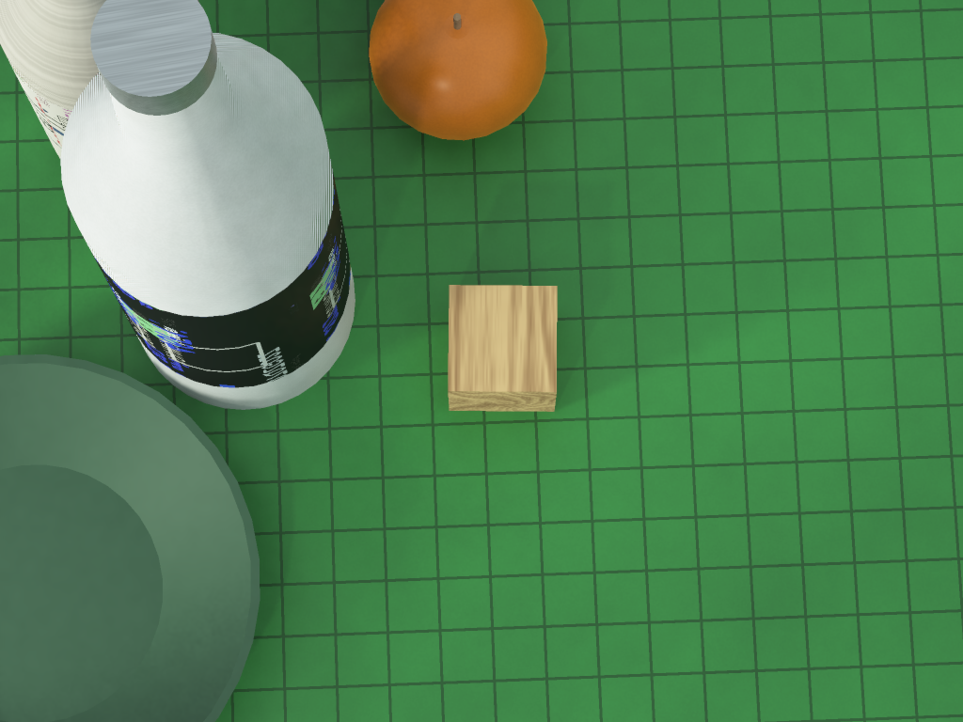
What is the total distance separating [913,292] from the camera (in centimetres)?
106.0

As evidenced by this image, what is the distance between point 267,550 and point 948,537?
23.0 centimetres

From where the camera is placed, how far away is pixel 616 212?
106.6 cm

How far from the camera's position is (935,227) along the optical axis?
106.5 cm

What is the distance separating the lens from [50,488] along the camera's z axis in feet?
3.424

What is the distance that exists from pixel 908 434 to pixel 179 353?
255 mm

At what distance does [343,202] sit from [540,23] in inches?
3.68

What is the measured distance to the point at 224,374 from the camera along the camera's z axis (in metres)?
0.992

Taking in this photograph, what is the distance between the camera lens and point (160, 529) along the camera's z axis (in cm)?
103.9

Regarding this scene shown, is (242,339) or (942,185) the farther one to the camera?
(942,185)

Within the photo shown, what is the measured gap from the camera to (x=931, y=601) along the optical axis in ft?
3.410

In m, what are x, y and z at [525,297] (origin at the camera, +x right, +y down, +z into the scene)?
(0.014, -0.021, 1.024)

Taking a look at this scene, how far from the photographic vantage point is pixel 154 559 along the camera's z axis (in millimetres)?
1039

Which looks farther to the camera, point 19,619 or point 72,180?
point 19,619

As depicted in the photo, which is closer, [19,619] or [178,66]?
[178,66]

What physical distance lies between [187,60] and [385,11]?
27.8 centimetres

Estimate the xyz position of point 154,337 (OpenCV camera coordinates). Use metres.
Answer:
(-0.102, -0.007, 0.963)
